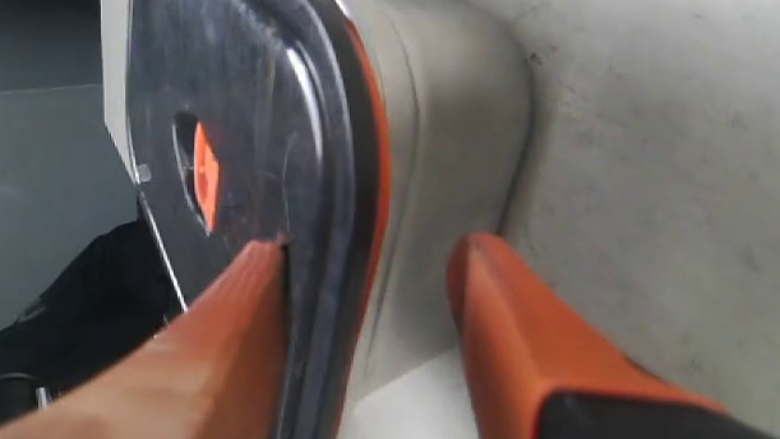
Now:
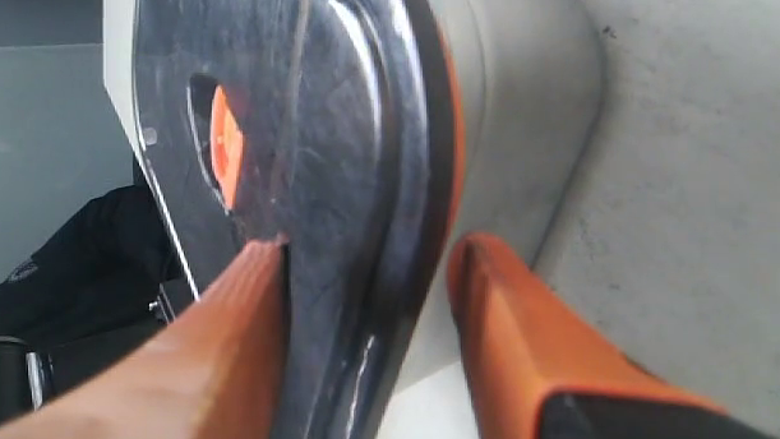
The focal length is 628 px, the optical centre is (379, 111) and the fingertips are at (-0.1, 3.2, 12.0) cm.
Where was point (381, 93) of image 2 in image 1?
[321, 124]
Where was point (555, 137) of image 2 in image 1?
[489, 152]
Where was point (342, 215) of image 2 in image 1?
[294, 228]
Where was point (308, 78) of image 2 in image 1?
[266, 112]
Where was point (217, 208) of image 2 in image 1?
[200, 232]
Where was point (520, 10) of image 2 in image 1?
[451, 45]
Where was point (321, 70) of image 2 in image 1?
[275, 106]
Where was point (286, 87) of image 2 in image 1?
[250, 120]
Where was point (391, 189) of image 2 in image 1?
[329, 203]
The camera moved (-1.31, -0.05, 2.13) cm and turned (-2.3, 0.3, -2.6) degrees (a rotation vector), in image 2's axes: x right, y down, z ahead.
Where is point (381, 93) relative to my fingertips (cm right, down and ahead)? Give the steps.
Match in image 1: (321, 124)
Lens distortion: small
Without the rotation = (321, 124) rotated by (2.3, -0.3, 2.6) degrees = (318, 96)
Shift in x = 318 - 381 = -63 px
Pixels from centre = 318 - 379 = -61 px
Depth = (focal length × move right - pixels from centre × move ahead) / shift = (628 × (-1.31) - (-61) × 2.13) / (-63) = (-822.68 - (-129.93)) / (-63) = -692.75 / (-63) = 11.0 cm
Right of the camera = (x - centre x) × depth / focal length = (381 - 379) × 11.0 / 628 = 0.0 cm
Down from the camera = (y - centre y) × depth / focal length = (93 - 111) × 11.0 / 628 = -0.3 cm
From the fingertips = (right, down, depth) - fingertips = (0.0, -0.3, 11.0) - (-0.1, 3.2, 12.0) = (0.1, -3.5, -1.0) cm
If I closed now, would that point be between the fingertips? no
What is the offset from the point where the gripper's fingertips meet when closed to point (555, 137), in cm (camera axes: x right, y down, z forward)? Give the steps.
Match in image 1: (489, 152)
Lens distortion: small
Without the rotation = (489, 152) rotated by (2.3, -0.3, 2.6) degrees = (484, 132)
Shift in x = 484 - 555 = -71 px
Pixels from centre = 484 - 379 = 105 px
Depth = (focal length × move right - pixels from centre × move ahead) / shift = (628 × (-1.31) - 105 × 2.13) / (-71) = (-822.68 - 223.65) / (-71) = -1046.33 / (-71) = 14.7 cm
Right of the camera = (x - centre x) × depth / focal length = (555 - 379) × 14.7 / 628 = 4.1 cm
Down from the camera = (y - centre y) × depth / focal length = (137 - 111) × 14.7 / 628 = 0.6 cm
From the fingertips = (right, down, depth) - fingertips = (4.1, 0.6, 14.7) - (-0.1, 3.2, 12.0) = (4.2, -2.6, 2.7) cm
If I closed now, would that point be between the fingertips? no
